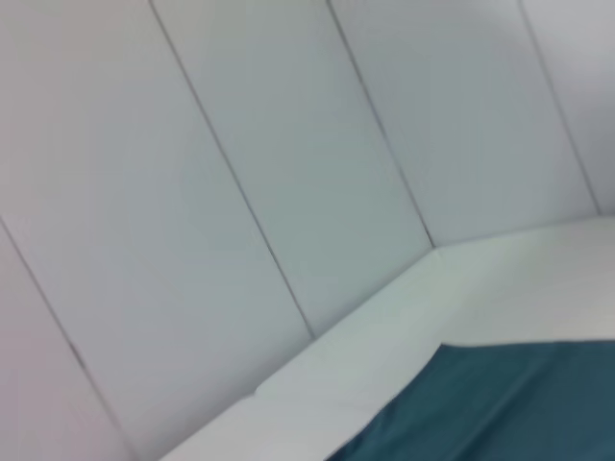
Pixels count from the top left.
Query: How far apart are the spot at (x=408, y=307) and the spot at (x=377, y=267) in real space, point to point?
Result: About 23.7 centimeters
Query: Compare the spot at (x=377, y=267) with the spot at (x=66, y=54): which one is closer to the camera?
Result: The spot at (x=66, y=54)
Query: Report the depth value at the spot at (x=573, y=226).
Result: About 108.5 centimeters
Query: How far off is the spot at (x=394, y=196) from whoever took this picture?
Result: About 134.6 centimeters
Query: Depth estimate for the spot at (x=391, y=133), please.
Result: About 134.0 centimeters
